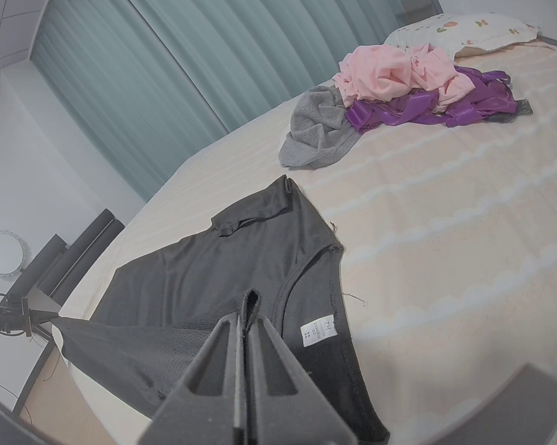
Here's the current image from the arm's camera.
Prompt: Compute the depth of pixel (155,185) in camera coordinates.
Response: around 2151mm

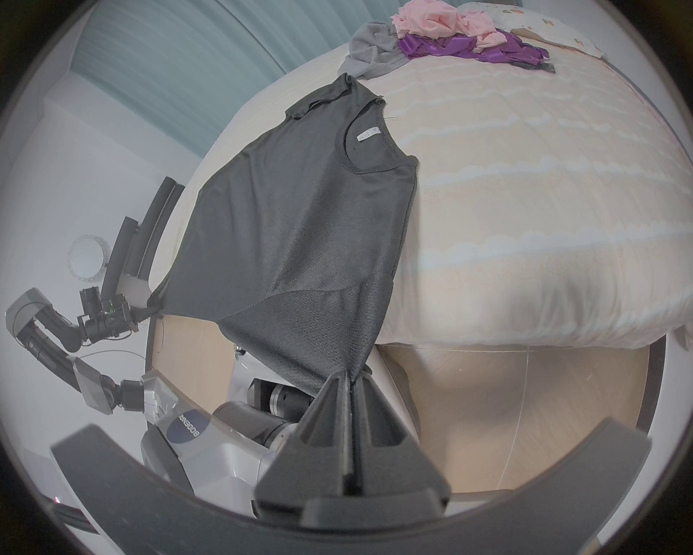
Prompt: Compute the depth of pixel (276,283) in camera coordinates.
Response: around 182mm

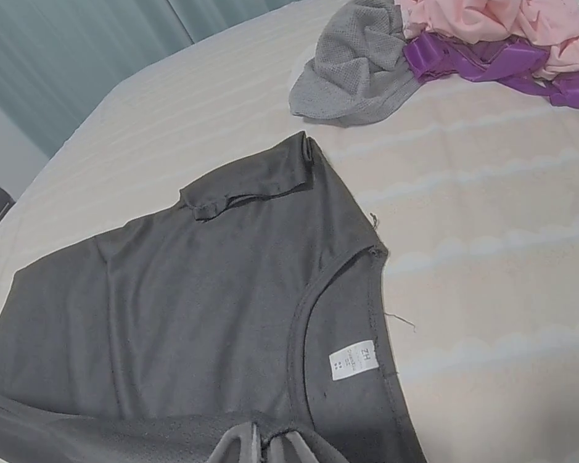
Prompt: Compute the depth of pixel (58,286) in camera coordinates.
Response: around 377mm

